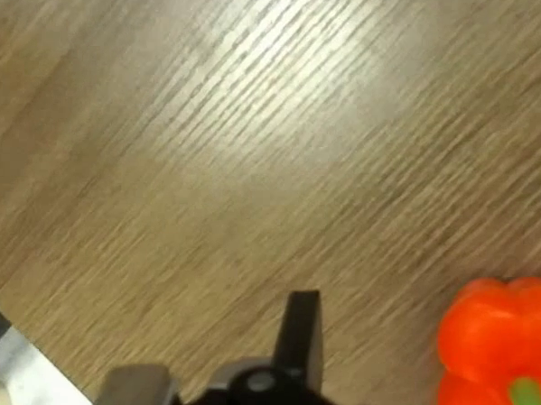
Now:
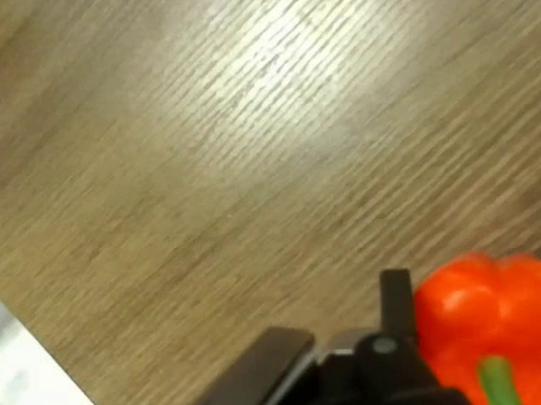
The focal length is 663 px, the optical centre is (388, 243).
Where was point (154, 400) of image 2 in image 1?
out of view
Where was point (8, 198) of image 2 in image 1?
[51, 251]
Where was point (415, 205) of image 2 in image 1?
[499, 241]
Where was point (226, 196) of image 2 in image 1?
[289, 239]
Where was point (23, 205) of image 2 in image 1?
[67, 257]
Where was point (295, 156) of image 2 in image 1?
[364, 194]
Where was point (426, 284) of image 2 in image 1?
moved
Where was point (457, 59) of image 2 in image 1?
out of view
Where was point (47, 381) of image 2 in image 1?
out of view
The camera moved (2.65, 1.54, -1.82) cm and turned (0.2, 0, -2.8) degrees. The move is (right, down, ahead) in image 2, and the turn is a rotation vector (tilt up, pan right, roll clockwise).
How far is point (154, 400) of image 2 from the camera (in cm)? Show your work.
Same point in image 1: out of view, so can't triangulate
Depth: about 26.9 cm
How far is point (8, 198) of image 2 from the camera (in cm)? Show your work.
Same point in image 1: (51, 251)
Lens distortion: small
With the camera's turn undone = (51, 251) rotated by (-0.2, 0, 2.8) degrees = (51, 237)
Disparity in x = 51 - 8 = 43 px
Pixels from centre = 51 - 388 = -337 px
Depth = (focal length * move right - pixels from centre * move ahead) / disparity = (663 * 2.65 - (-337) * (-1.82)) / 43 = (1756.95 - 613.34) / 43 = 1143.61 / 43 = 26.6 cm
